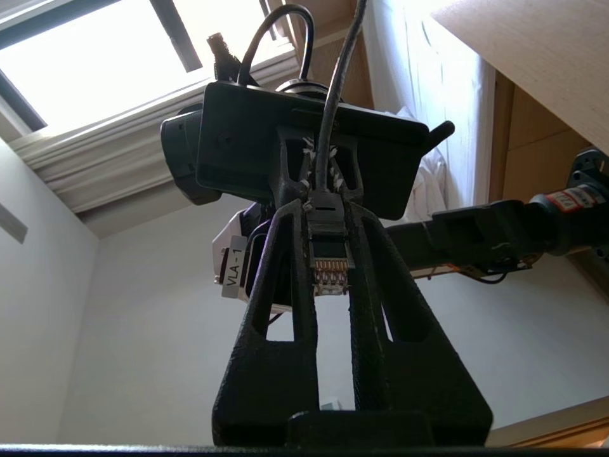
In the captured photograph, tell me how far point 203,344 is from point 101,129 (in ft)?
5.207

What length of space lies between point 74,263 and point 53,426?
1088 mm

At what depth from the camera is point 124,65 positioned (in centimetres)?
263.5

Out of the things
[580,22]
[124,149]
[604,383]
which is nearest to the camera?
[580,22]

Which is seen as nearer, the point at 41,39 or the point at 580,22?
the point at 580,22

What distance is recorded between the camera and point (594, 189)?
0.537m

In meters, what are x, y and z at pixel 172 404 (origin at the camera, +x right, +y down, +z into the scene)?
(-0.694, 0.923, 2.121)

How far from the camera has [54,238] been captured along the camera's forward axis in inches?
106.41

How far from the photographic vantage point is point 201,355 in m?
2.273

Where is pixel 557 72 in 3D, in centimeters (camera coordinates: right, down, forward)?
(28.7, -17.8, 47.4)

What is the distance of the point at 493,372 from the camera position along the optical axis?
1.866 metres

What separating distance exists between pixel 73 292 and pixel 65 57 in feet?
4.983

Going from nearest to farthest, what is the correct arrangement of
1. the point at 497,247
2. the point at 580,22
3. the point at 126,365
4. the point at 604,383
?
the point at 580,22 → the point at 497,247 → the point at 604,383 → the point at 126,365

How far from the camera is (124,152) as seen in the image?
2.889 meters

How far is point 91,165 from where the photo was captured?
2889 mm

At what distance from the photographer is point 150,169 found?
9.831 feet

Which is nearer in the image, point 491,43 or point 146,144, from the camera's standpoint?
point 491,43

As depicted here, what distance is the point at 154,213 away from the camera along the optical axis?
3.194 m

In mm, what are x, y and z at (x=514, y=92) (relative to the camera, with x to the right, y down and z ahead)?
(601, -388, 1191)

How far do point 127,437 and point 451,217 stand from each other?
216.5cm

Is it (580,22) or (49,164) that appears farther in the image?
(49,164)

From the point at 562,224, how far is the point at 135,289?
2.709 metres

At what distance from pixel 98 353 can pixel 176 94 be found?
1714 mm
